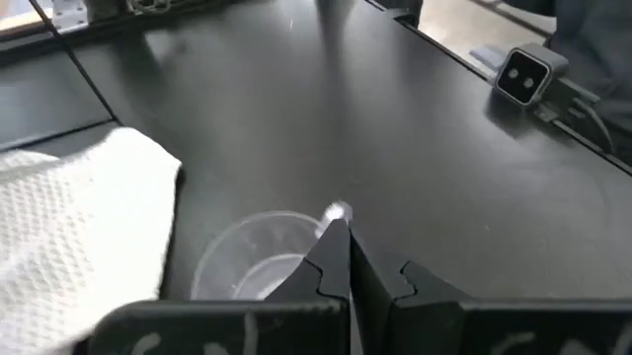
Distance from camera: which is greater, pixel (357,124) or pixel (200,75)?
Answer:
Pixel (200,75) is the more distant one.
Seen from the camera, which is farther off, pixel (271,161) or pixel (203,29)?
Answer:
Pixel (203,29), by depth.
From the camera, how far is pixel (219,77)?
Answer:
I'd estimate 15.3 inches.
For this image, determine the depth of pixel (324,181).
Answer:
The camera is 10.7 inches from pixel (324,181).
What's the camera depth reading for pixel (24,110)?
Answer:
Depth: 14.7 inches.
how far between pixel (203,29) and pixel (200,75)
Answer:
Best guess: 4.9 inches.
